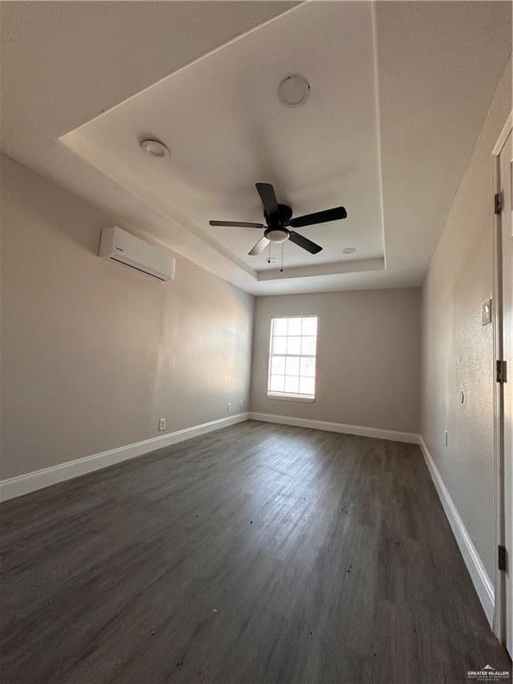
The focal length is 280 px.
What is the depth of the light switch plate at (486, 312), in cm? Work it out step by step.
Opposite edges: (486, 301), (486, 325)
True size: about 12.5 cm
Apparent size = 325 - 301 = 24 px
Depth = focal length * true size / apparent size = 280 * 12.5 / 24 = 145.8 cm
